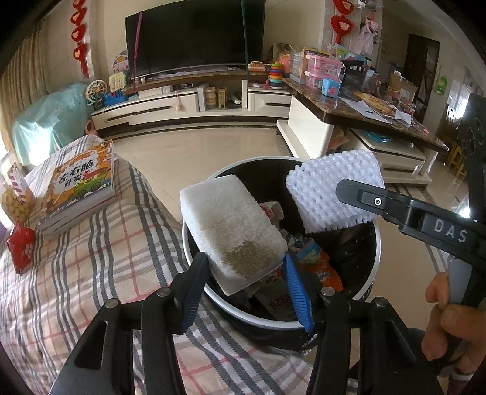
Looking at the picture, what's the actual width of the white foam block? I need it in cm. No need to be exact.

roughly 5 centimeters

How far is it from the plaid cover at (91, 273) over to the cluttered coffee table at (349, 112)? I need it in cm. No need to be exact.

roughly 91 centimeters

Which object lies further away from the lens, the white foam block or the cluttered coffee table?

the cluttered coffee table

